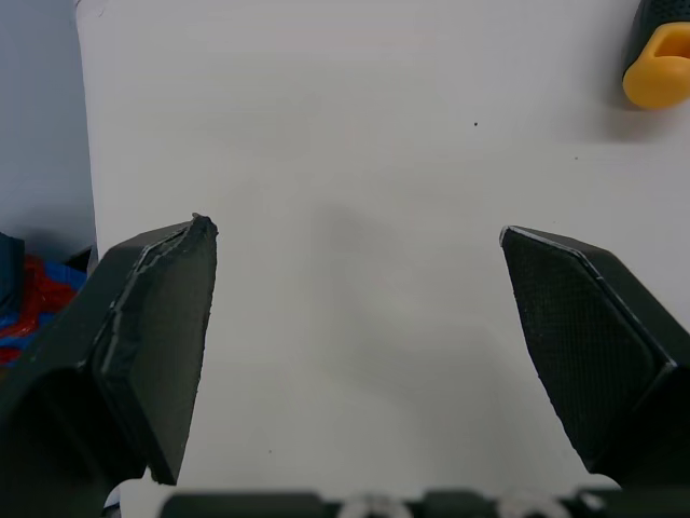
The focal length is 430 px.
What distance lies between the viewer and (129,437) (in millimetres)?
60

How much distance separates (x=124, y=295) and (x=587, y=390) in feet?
0.24

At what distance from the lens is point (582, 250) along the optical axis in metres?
0.07

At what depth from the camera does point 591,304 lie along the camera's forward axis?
0.07 m

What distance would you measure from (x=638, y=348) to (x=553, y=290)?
21 mm

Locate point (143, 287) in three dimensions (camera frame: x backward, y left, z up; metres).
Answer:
(-0.062, 0.030, -0.004)

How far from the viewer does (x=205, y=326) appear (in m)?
0.09

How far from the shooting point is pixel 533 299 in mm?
87

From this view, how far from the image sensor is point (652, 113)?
0.439ft

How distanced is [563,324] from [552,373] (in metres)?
0.01

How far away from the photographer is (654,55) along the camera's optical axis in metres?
0.13

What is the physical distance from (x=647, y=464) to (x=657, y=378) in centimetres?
1.4

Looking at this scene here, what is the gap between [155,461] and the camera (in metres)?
0.07

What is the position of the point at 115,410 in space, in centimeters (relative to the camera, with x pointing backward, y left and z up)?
(-5.7, 3.1, -2.1)

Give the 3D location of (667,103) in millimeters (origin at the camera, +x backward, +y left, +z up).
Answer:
(-130, -101, 48)

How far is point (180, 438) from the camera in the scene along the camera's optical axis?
0.07 m
